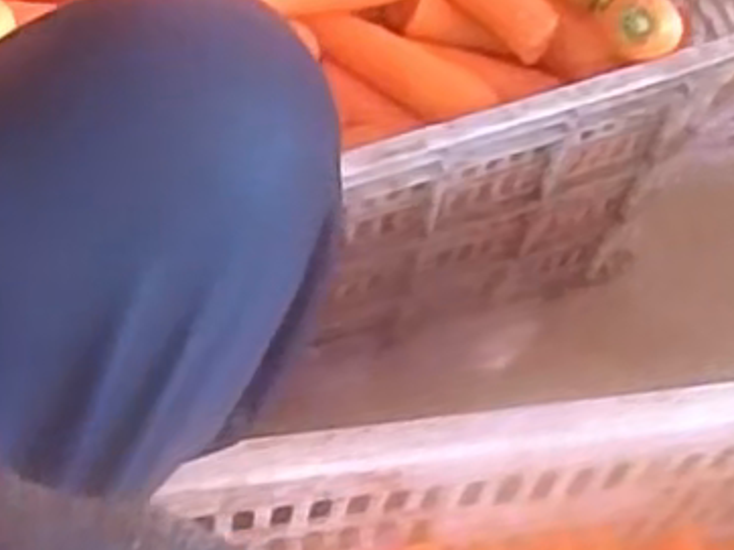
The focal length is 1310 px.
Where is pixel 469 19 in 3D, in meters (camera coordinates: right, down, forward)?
(0.064, -0.159, 0.811)

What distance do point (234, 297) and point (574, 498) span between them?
278 millimetres

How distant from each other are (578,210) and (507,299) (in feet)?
0.313

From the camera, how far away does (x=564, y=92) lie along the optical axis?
28.74 inches

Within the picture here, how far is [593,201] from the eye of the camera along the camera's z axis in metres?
0.894

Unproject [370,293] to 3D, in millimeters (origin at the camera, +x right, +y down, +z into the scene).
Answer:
(2, 11, 856)

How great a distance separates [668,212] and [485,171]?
0.294 metres

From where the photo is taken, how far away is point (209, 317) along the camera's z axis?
0.423m

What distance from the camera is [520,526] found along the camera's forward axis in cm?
67.2

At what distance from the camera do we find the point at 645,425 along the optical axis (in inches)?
23.40

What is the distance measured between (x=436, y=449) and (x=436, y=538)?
11.0 centimetres

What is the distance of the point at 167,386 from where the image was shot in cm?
42.0

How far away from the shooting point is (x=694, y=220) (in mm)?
1024

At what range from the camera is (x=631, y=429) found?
1.945ft

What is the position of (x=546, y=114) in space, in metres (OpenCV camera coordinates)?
(0.100, -0.090, 0.731)

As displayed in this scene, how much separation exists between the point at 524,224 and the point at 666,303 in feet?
0.670

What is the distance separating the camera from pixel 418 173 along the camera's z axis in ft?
2.374
